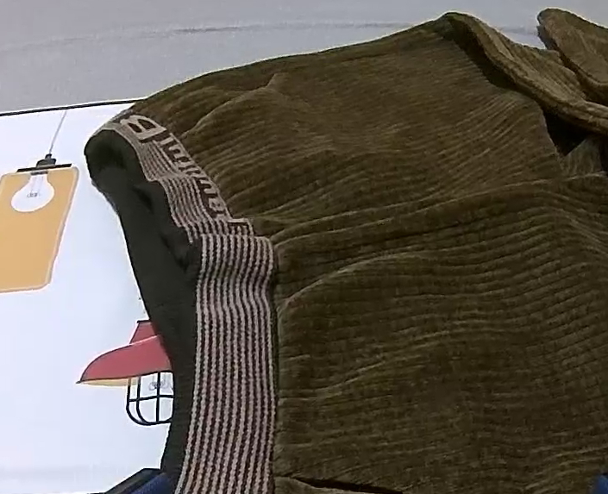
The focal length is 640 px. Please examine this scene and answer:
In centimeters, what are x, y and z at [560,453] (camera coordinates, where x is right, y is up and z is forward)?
(11.3, -9.1, 25.9)

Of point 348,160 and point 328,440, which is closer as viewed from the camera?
point 328,440

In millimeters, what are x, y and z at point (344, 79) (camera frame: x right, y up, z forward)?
(30, 134, 503)

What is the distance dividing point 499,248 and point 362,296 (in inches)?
3.38

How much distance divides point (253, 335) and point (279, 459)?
6.1 cm

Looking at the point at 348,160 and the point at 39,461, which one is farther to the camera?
the point at 348,160

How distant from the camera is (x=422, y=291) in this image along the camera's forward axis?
32.4 centimetres

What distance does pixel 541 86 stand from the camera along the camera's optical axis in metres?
0.450

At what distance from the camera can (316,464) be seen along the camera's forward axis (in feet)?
0.824

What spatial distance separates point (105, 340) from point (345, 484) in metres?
0.146

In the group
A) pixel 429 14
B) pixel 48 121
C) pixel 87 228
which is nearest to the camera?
pixel 87 228

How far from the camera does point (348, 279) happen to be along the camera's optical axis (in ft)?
1.046

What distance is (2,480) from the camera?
0.255m

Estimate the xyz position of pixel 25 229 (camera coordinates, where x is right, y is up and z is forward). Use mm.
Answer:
(-178, 15, 384)

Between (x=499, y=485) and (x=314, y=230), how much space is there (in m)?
0.167

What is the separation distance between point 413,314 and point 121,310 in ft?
0.502

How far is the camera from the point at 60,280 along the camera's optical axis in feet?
1.147

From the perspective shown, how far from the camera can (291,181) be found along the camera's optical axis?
1.263ft

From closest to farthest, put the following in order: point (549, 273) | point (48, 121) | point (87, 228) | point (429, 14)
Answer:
point (549, 273) → point (87, 228) → point (48, 121) → point (429, 14)

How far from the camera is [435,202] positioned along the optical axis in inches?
14.19

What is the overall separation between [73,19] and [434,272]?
500mm

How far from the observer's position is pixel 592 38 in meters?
0.533
